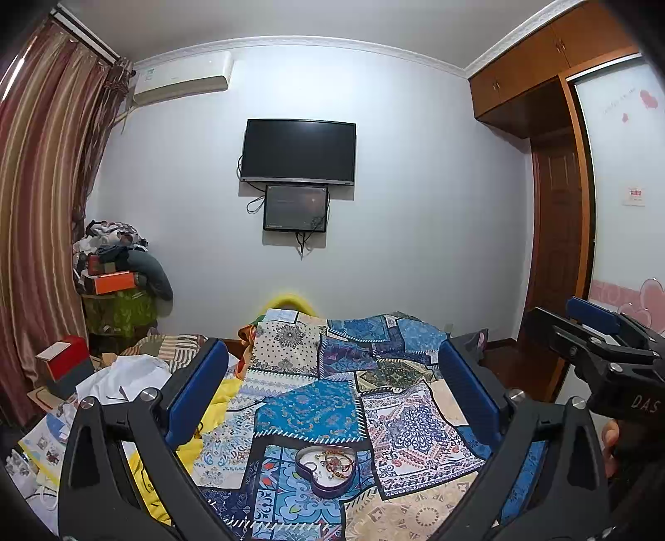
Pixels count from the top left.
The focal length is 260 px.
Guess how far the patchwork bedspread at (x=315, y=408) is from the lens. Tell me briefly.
It's roughly 493 mm from the lens.
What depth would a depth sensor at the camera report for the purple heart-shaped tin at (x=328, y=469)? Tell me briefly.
It's 307 mm away.
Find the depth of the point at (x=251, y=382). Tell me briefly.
Depth: 680 mm.
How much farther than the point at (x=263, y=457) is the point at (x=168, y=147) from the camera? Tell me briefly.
1105 mm farther.
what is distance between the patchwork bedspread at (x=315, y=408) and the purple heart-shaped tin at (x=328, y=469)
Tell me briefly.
Around 189 mm.
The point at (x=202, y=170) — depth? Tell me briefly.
Close to 1504 mm.
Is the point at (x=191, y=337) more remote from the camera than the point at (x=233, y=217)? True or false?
false
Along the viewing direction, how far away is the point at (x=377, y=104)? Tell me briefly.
The camera is 1578 mm from the point at (x=377, y=104).
